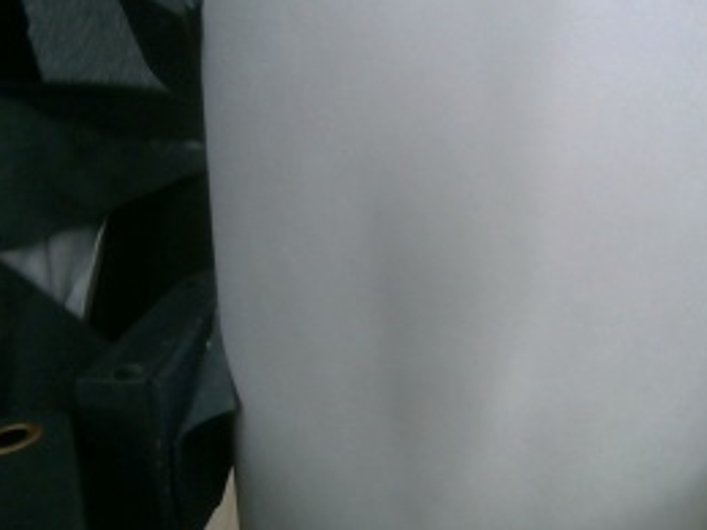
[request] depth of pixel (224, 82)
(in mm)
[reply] 63 millimeters.
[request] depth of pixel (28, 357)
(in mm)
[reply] 262 millimeters.
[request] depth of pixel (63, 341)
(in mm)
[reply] 268 millimeters.
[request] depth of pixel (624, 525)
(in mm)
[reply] 62 millimeters.
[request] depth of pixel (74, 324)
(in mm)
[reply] 273 millimeters.
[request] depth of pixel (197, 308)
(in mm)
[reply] 81 millimeters.
